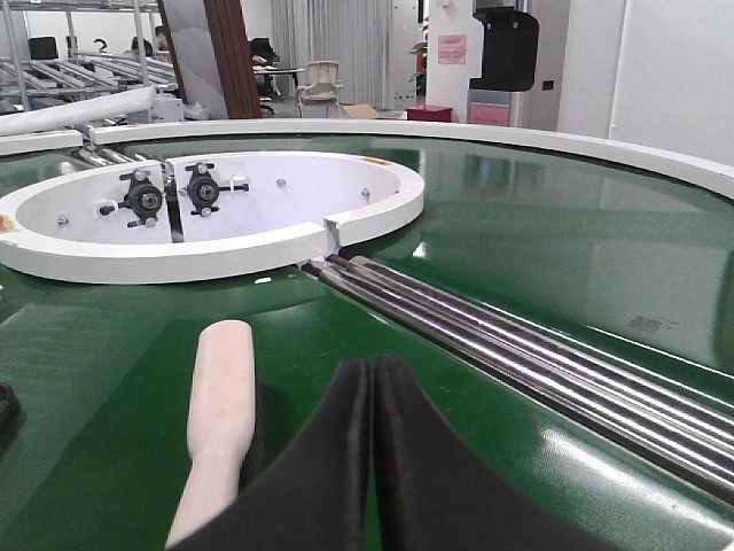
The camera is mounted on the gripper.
Is the spot at (476,339) nearer the camera than the spot at (177,100) is? Answer yes or no.
Yes.

Give me the direct distance from the spot at (376,514) to the spot at (16,269). (in millimeters)
538 millimeters.

The spot at (442,382) — depth? (in millimeters)
442 millimeters.

Calculate the distance from the spot at (48,346) to the spot at (520,355). (in millimeters)
410 millimeters.

